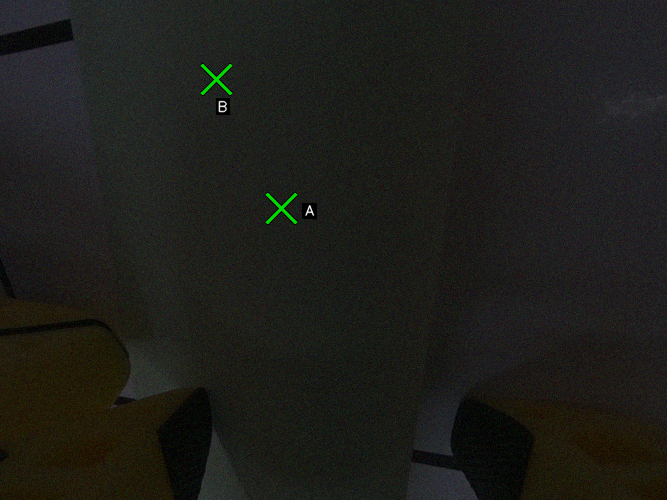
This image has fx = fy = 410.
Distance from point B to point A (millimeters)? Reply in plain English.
As the crow flies, point A to point B is 24 millimeters.
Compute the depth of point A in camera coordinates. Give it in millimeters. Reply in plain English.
In this image, the depth of point A is roughly 71 millimeters.
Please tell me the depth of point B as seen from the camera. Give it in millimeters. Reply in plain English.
Seen from the camera, point B lies at a depth of 67 millimeters.
